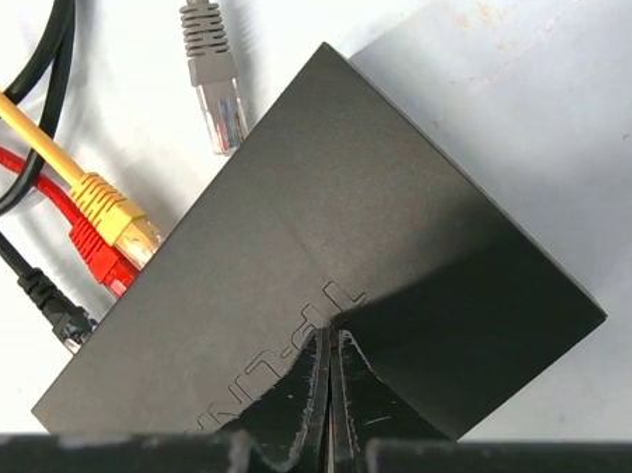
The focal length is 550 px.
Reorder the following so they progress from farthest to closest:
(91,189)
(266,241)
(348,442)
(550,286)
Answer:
1. (91,189)
2. (266,241)
3. (550,286)
4. (348,442)

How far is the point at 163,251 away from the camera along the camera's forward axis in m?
0.166

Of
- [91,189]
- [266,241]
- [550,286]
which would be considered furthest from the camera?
[91,189]

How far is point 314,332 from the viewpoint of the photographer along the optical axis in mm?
146

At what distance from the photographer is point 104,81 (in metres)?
0.194

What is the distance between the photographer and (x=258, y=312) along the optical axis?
158 mm

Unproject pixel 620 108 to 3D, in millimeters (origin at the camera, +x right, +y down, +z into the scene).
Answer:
(81, -34, 146)

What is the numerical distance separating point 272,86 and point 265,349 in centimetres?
8.2

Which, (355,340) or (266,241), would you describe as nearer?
(355,340)

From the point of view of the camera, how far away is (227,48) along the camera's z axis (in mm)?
174

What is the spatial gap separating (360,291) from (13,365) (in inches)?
6.26

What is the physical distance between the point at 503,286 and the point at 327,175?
2.13 inches

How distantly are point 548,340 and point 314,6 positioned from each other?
11.7 cm

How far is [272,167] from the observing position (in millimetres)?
154

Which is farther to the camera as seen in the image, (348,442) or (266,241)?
(266,241)

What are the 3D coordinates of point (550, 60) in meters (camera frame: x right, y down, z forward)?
(0.064, -0.048, 0.150)

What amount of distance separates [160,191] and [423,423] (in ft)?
0.445

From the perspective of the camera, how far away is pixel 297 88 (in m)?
0.149

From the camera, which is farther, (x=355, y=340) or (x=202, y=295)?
(x=202, y=295)

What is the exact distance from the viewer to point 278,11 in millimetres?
173

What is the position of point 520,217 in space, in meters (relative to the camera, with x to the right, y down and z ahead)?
(0.059, -0.005, 0.156)

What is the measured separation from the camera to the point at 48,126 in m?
0.194

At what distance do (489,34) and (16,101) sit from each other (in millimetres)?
155
